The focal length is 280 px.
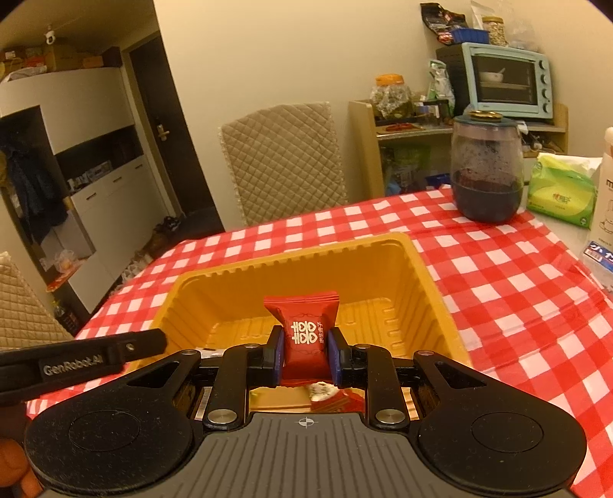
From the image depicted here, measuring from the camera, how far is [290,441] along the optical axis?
50mm

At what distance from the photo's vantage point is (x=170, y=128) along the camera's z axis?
8.640 ft

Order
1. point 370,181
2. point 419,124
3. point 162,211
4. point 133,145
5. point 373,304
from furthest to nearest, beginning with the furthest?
point 162,211 > point 133,145 > point 370,181 > point 419,124 > point 373,304

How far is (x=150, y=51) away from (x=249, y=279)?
3.336 m

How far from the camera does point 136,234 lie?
2420mm

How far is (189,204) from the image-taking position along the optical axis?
3144 mm

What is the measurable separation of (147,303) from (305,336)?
15.55 inches

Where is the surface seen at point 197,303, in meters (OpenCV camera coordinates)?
(-0.134, 0.047, 0.334)

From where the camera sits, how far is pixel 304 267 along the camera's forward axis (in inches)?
12.38

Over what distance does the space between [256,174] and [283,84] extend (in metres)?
0.451

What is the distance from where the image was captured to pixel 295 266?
314 millimetres

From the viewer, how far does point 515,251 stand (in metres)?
0.320

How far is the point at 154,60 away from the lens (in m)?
2.168

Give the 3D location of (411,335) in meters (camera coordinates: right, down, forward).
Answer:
(0.096, 0.064, 0.245)

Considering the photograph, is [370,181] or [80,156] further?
[80,156]

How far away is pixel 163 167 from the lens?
2838 millimetres

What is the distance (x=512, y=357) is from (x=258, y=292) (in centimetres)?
28.4

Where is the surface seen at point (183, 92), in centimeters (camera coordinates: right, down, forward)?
(-58.1, -81.4, 108.6)

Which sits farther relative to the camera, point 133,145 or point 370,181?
point 133,145

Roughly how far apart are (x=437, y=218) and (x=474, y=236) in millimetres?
79

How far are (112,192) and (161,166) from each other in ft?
2.762

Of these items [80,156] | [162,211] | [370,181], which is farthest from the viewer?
[162,211]

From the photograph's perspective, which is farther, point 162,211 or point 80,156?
point 162,211
